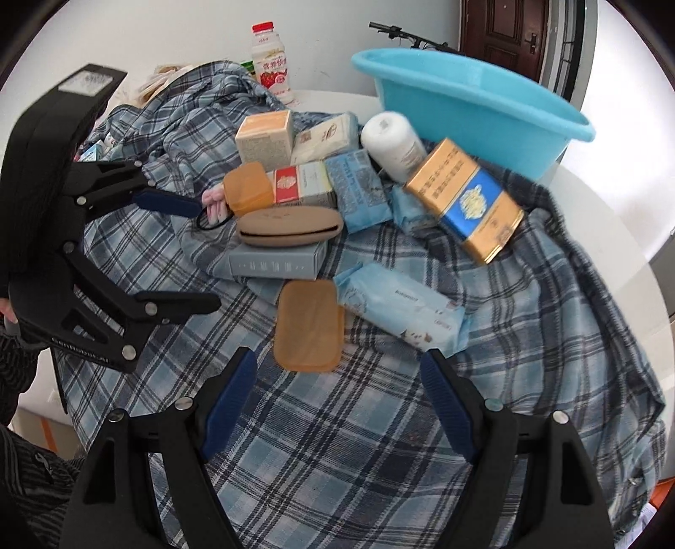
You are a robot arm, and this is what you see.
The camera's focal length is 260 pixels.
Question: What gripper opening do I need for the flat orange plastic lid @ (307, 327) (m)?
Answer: I'd say 0.043 meters.

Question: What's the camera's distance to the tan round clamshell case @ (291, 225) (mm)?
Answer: Its depth is about 160 millimeters.

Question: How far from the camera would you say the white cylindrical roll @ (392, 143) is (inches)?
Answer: About 6.2 inches from the camera.

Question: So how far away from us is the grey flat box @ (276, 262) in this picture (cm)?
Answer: The grey flat box @ (276, 262) sits about 16.7 centimeters away.

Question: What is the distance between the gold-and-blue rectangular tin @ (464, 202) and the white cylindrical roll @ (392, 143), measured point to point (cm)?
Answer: I'd say 6.5 centimeters.

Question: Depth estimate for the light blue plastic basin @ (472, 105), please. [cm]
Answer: Maybe 14.6 centimeters.

